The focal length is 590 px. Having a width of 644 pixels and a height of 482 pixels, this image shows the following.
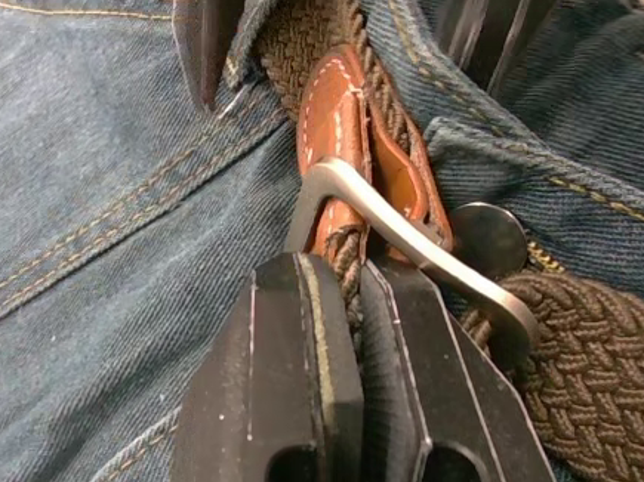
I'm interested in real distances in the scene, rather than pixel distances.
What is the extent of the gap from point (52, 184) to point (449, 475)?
0.154 meters

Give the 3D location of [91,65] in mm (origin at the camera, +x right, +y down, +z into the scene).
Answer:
(-74, -56, 184)

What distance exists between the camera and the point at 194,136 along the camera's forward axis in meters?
0.155

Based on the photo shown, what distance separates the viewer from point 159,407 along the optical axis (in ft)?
0.404

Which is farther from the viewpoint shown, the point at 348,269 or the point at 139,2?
the point at 139,2

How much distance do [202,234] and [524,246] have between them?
7.6 centimetres

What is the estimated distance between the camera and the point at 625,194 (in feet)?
0.323

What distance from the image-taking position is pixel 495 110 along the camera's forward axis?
0.333 ft

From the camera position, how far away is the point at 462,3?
0.332 ft

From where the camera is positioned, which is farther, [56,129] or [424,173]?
[56,129]

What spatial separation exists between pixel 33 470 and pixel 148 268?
0.180 feet

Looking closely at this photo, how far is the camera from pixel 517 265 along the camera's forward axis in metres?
0.096

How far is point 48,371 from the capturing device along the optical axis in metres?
0.144

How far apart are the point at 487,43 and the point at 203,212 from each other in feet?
0.253

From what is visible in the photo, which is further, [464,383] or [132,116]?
[132,116]

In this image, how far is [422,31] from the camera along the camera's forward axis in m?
0.104

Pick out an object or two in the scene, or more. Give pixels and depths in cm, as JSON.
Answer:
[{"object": "braided belt", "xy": [609, 382], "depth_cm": 7.9}, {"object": "buckle", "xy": [410, 231], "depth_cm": 8.0}]

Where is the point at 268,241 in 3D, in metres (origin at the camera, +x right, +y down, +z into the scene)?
(-0.012, 0.000, 0.127)
